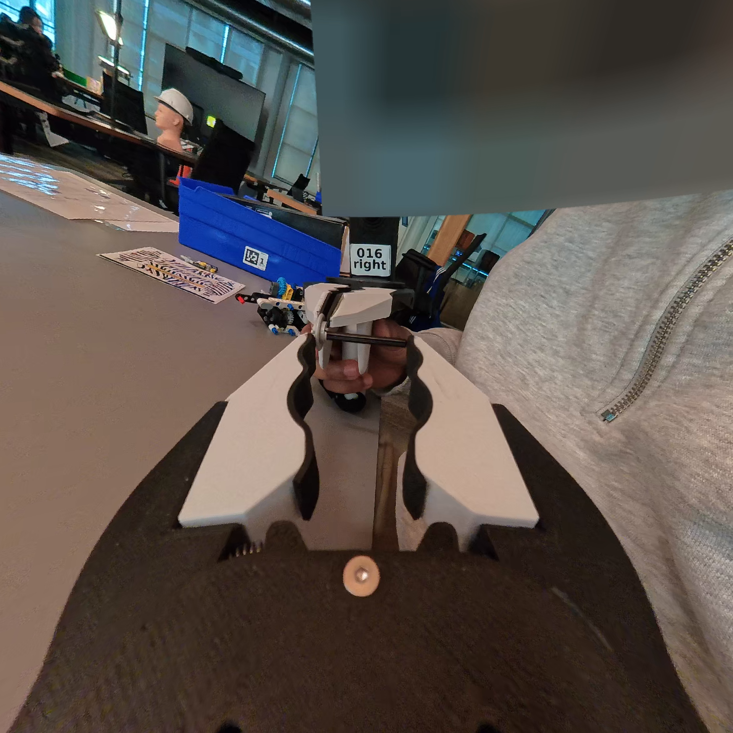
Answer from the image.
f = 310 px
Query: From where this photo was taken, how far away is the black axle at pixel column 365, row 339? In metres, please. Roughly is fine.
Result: roughly 0.16m
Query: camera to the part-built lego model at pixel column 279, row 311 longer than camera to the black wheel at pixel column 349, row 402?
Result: yes
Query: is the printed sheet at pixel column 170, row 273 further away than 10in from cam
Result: yes
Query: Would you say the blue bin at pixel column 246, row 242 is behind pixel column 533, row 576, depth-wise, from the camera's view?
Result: yes
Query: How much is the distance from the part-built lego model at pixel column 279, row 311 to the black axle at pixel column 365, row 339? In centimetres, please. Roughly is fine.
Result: roughly 26cm
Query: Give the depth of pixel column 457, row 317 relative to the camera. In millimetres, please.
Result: roughly 4363mm
